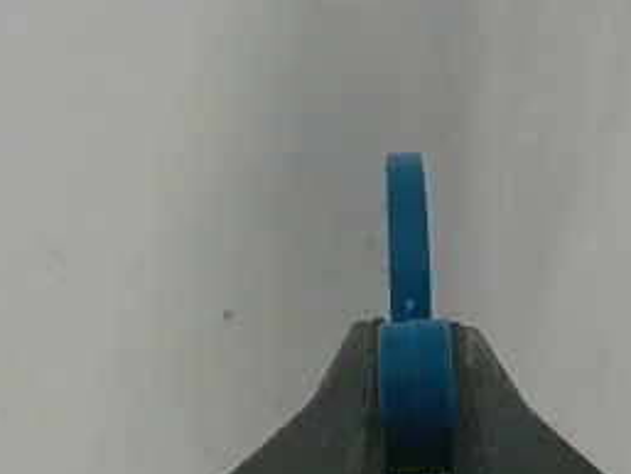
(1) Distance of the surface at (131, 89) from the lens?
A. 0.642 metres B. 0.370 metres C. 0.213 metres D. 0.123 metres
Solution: B
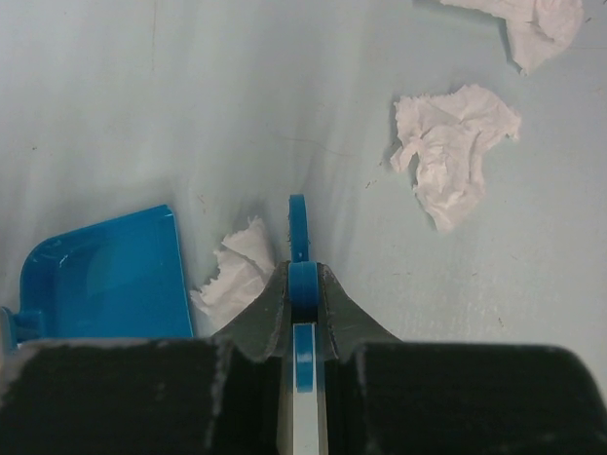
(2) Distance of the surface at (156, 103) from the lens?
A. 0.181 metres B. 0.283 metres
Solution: B
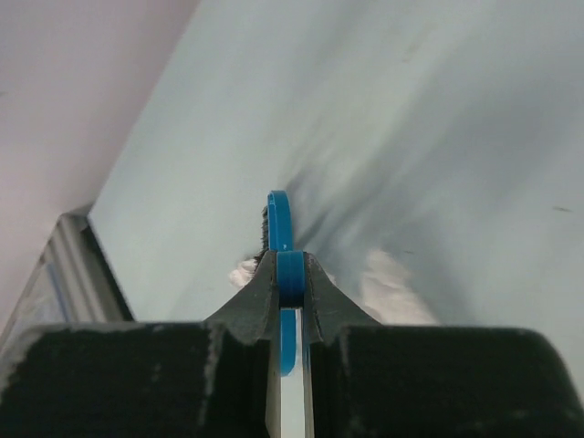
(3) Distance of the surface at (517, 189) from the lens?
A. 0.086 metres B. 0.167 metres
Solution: B
